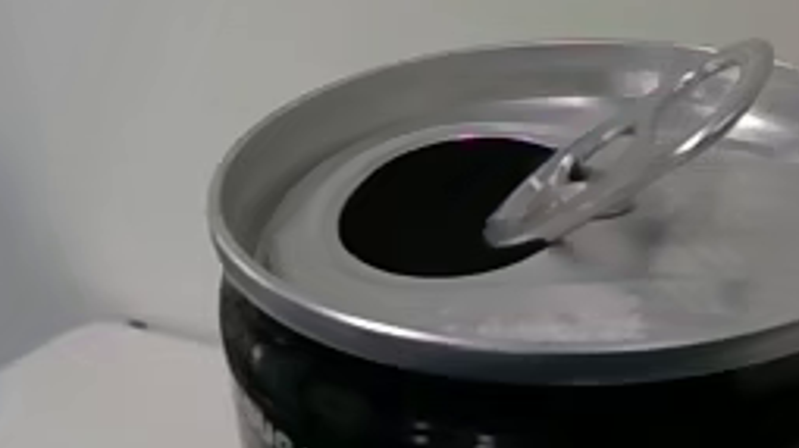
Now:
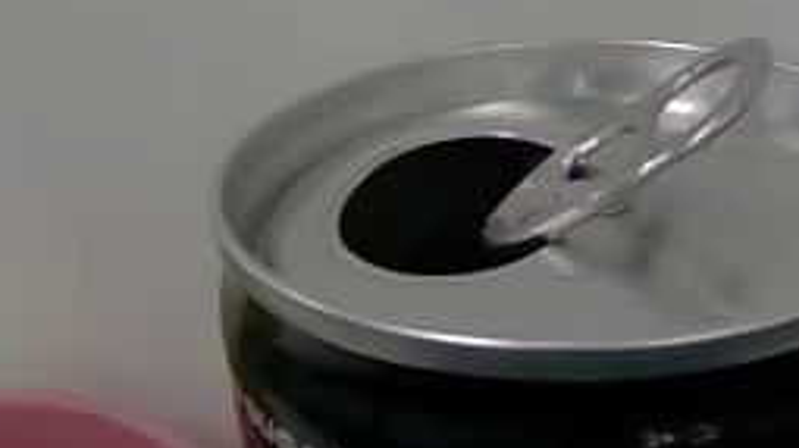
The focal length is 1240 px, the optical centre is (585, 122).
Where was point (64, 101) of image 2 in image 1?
out of view
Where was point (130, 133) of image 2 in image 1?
out of view
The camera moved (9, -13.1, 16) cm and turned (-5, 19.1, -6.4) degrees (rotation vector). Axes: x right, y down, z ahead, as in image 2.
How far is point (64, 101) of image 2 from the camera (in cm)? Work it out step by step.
Same point in image 1: out of view, so can't triangulate
Depth by eye ~ 30.0 cm
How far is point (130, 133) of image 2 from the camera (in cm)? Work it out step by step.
Same point in image 1: out of view, so can't triangulate
Depth by eye ~ 29.6 cm
